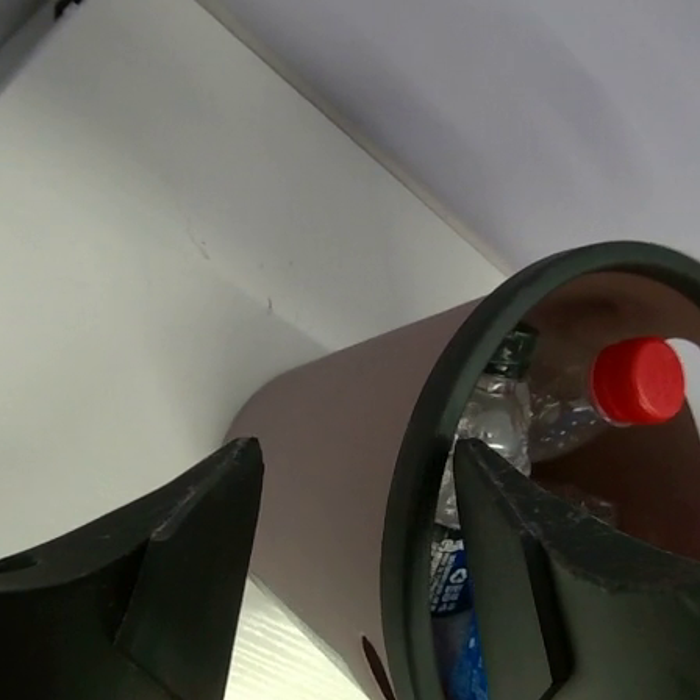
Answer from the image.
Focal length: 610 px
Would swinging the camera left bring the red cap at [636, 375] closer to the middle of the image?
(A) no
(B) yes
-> (A)
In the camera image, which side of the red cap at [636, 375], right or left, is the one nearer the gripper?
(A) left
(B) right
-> (A)
